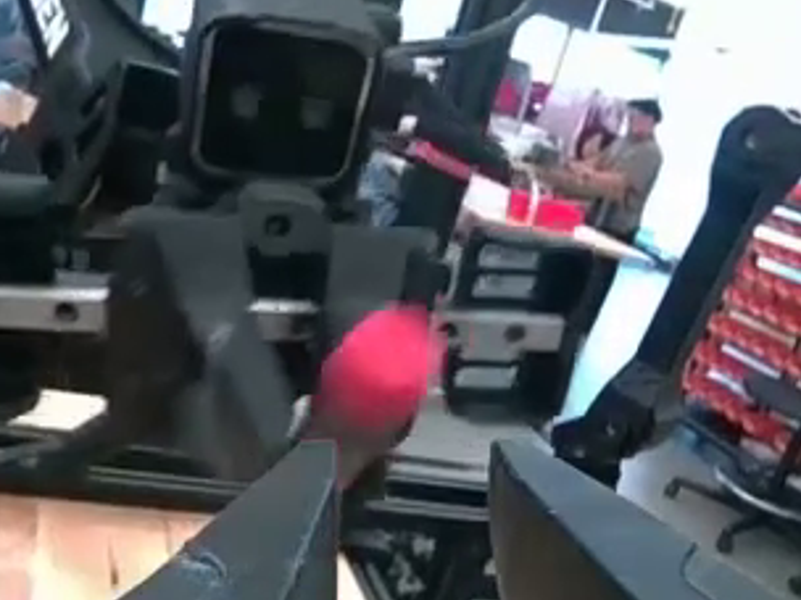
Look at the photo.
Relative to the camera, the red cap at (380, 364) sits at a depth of 4.7 inches.
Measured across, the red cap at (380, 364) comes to 0.6 inches.
